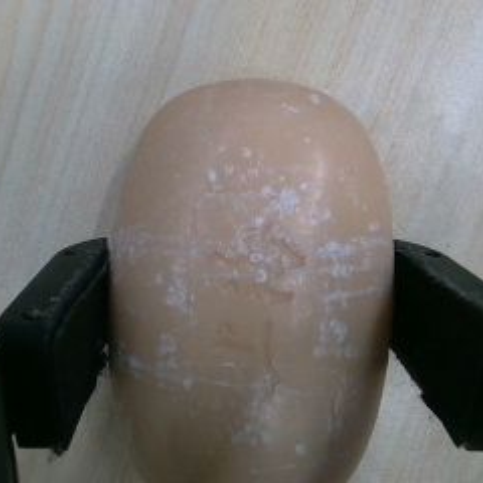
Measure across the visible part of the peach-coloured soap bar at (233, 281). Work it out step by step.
Physical size ≈ 5.1 cm
Endpoints: (113, 281), (391, 281)
Apparent size = 391 − 113 = 278 px
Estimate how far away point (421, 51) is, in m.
0.105
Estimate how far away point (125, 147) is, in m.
0.107
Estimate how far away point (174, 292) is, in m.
0.072
